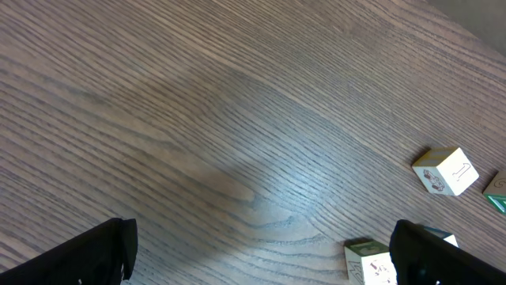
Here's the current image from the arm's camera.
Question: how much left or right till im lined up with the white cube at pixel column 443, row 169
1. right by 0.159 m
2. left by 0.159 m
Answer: 1. right by 0.159 m

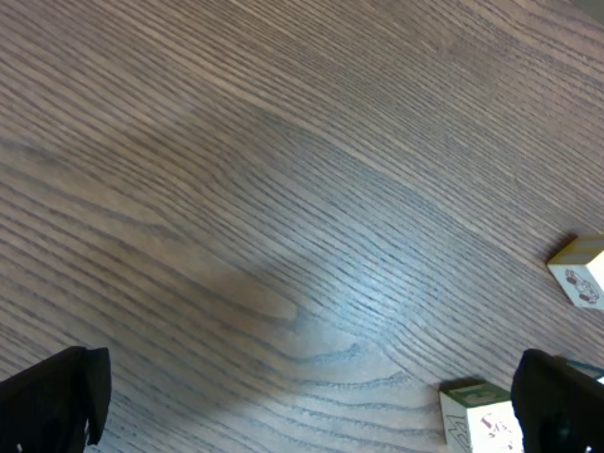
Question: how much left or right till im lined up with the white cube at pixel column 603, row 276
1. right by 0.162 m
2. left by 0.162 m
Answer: 1. right by 0.162 m

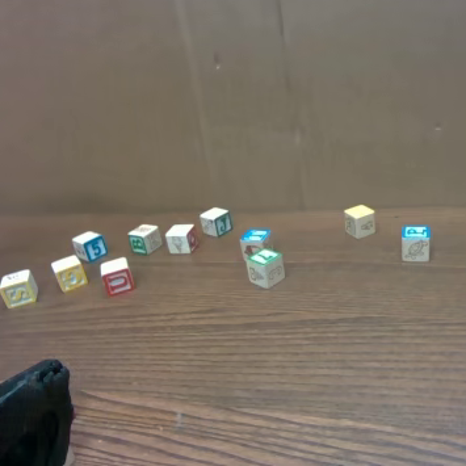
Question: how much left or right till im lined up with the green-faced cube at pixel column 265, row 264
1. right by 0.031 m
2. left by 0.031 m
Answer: 2. left by 0.031 m

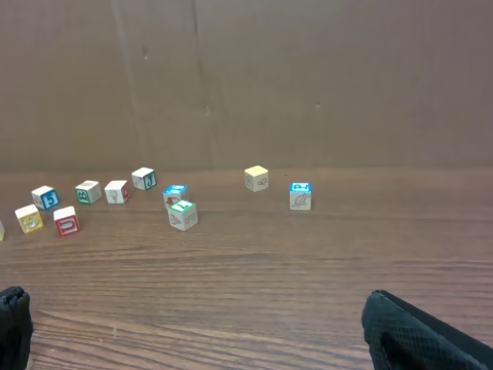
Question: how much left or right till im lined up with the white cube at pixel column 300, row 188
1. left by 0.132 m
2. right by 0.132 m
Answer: 2. right by 0.132 m

